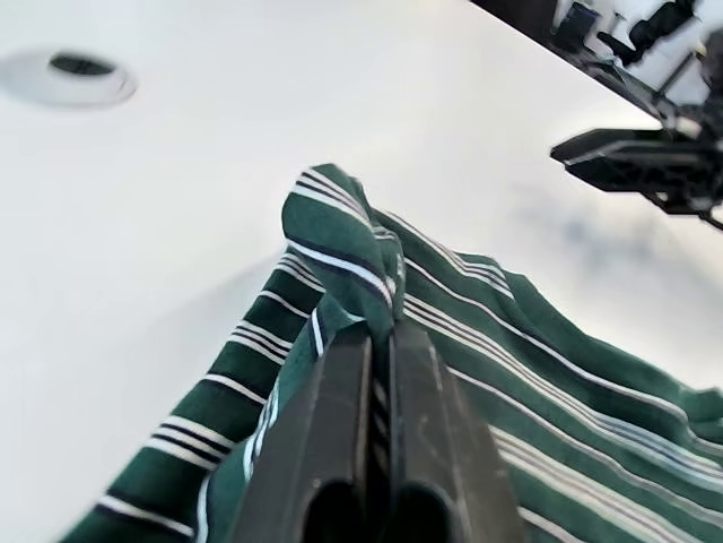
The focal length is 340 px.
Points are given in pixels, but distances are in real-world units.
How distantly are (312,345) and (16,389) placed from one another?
91 mm

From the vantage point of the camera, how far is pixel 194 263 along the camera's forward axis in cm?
14.1

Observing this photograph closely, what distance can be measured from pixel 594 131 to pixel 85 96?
0.947 feet

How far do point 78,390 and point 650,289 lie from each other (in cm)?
31.1

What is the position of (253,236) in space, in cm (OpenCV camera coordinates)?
(-5.4, -2.7, 15.7)

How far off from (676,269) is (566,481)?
249 mm

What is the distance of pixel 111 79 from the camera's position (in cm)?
19.3

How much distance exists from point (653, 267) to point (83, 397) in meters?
0.334

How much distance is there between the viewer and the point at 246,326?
0.345ft

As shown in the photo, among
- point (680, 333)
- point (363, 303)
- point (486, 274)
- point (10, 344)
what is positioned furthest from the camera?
point (680, 333)

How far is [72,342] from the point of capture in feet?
0.365

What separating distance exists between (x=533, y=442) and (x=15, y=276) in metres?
0.180

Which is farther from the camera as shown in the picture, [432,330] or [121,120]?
[121,120]

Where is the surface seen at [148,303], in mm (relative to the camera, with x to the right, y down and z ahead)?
(-81, 3, 126)

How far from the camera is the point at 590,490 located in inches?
3.99

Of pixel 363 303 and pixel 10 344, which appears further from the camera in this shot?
pixel 10 344

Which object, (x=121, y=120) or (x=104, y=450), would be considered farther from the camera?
(x=121, y=120)

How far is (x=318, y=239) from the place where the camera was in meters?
0.084

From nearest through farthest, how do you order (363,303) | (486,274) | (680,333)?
(363,303) < (486,274) < (680,333)

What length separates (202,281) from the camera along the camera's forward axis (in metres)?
0.138

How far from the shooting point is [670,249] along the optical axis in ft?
0.903

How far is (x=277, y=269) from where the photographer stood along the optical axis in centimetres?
12.5

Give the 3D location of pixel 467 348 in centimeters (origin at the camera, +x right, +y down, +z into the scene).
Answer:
(3.3, 1.8, 11.6)
